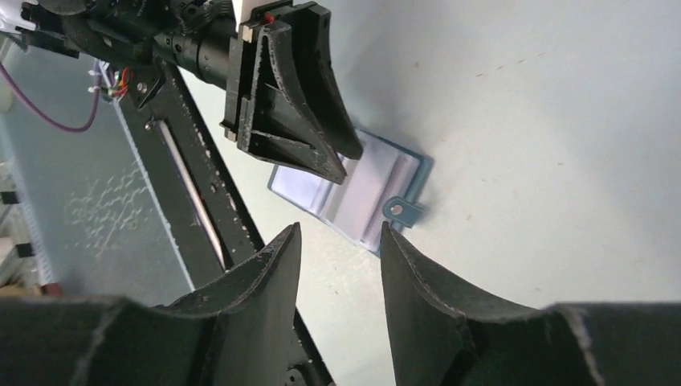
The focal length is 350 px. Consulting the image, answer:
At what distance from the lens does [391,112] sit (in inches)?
12.85

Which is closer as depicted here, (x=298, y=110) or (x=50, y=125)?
(x=298, y=110)

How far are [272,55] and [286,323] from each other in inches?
6.65

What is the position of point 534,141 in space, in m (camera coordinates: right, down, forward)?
(0.150, -0.040, 0.271)

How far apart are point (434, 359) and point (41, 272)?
0.85 metres

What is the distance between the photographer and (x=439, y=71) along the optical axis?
12.00 inches

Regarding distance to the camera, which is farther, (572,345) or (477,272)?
(477,272)

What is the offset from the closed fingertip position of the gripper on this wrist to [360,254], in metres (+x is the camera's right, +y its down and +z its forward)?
(0.018, 0.044, 0.194)

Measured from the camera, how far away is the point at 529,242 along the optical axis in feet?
0.90

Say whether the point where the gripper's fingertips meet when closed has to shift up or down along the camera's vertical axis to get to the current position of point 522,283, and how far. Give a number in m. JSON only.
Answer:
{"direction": "down", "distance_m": 0.055}

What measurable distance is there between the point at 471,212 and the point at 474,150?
5.2cm

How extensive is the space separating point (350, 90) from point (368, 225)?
13.6cm

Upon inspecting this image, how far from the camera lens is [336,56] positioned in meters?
0.35

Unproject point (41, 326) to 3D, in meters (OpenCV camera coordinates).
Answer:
(-0.028, 0.012, 0.032)

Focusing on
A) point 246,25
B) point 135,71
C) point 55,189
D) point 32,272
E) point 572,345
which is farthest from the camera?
point 32,272

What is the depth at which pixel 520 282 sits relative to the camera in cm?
27.6

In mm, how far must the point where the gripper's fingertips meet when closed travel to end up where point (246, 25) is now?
149

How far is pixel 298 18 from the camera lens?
9.61 inches

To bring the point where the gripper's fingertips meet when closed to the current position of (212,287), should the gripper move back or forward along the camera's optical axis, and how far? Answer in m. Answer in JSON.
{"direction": "back", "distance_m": 0.066}

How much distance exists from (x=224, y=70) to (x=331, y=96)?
0.08 m

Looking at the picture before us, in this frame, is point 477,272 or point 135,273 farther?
point 135,273

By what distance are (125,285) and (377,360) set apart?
1.362 ft

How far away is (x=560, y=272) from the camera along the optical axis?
0.26 m

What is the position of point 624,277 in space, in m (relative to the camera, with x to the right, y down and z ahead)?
(0.201, 0.060, 0.245)

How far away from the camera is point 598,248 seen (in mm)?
252

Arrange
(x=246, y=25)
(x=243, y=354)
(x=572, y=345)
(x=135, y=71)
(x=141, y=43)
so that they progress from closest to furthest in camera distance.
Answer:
(x=572, y=345) < (x=243, y=354) < (x=246, y=25) < (x=141, y=43) < (x=135, y=71)

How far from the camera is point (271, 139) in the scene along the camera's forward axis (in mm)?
270
